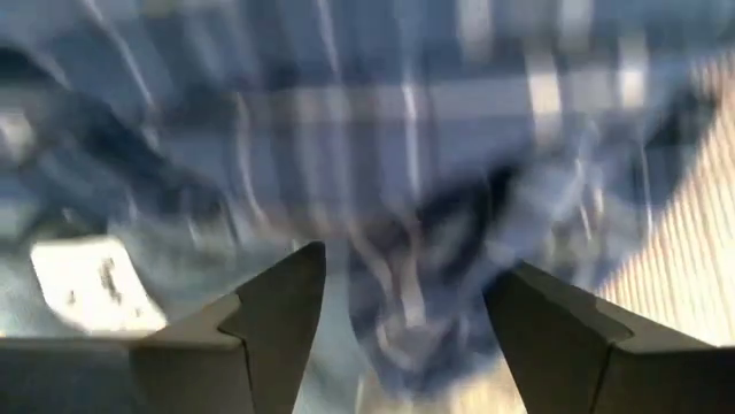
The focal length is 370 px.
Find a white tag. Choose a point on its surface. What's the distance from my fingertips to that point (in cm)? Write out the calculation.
Where the fingertips would meet: at (399, 271), depth ~ 10.9 cm
White tag: at (95, 294), depth ~ 14.0 cm
Ahead = object depth - fingertip depth = 14.0 - 10.9 = 3.1 cm
Right of the fingertips ~ -11.2 cm
Down from the fingertips ~ 1.4 cm
Straight-line distance = sqrt(ahead**2 + right**2 + down**2) = sqrt(3.1**2 + (-11.2)**2 + 1.4**2) = 11.7 cm
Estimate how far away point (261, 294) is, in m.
0.073
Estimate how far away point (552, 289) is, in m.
0.076
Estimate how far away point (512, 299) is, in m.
0.085
